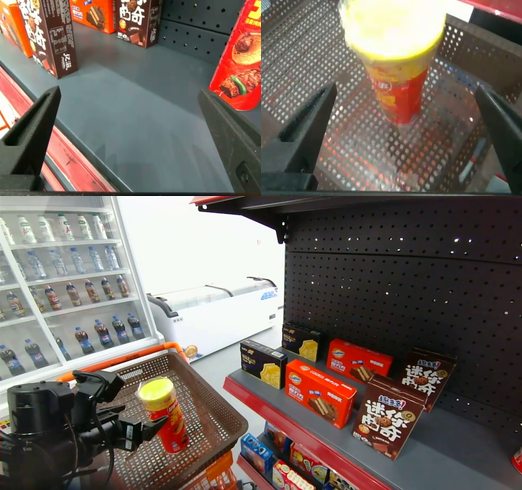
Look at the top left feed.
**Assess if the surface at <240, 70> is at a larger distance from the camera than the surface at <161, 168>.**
Yes.

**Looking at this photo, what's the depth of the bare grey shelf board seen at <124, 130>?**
21.4 centimeters.

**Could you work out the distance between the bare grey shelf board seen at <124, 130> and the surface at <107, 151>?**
3.4 centimeters.

